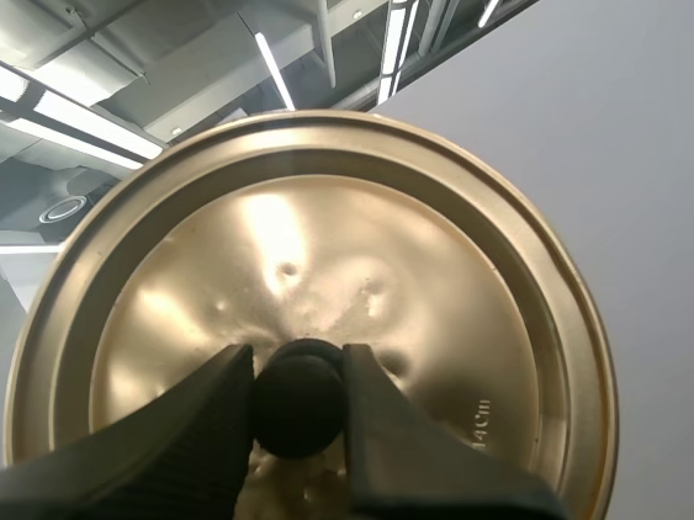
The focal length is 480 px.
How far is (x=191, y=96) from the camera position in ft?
8.983

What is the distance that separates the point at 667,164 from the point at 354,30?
3.203 meters

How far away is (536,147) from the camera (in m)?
0.427

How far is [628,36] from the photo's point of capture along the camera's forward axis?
1.460ft

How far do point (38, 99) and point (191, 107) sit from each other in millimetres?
1732

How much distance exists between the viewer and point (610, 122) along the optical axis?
421mm

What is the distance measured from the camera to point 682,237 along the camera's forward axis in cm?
39.3

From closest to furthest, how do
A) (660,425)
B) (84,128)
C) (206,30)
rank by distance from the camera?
(660,425) → (84,128) → (206,30)

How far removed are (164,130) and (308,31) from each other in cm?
107.7

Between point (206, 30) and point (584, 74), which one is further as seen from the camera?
point (206, 30)

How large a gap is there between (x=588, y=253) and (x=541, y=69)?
186 mm

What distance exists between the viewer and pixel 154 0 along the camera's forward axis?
1939 millimetres

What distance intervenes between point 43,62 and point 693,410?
244.6 centimetres

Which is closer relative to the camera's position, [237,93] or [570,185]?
[570,185]

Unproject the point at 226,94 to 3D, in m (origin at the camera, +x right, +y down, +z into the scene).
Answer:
(-0.733, -1.006, 2.869)

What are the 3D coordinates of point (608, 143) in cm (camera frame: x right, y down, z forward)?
(23.1, -10.3, 41.8)

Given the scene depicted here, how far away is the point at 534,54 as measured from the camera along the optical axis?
0.457 m

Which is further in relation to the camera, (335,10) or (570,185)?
(335,10)

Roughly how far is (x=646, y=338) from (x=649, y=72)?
243 mm

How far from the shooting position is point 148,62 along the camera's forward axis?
7.521 feet

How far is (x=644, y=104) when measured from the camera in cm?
42.2

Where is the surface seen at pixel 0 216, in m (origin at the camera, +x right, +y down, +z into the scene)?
(-1.948, -0.246, 2.670)

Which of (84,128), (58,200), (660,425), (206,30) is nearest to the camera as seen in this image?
(660,425)
